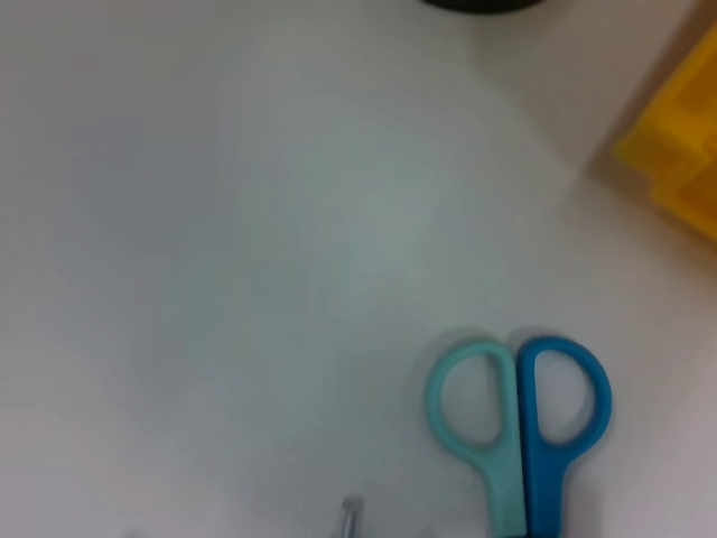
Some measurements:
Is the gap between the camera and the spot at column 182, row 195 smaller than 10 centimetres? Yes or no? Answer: No.
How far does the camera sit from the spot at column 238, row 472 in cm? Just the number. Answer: 19.2
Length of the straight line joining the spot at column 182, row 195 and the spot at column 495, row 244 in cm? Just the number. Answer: 9.5
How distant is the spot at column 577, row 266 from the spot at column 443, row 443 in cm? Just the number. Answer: 6.5
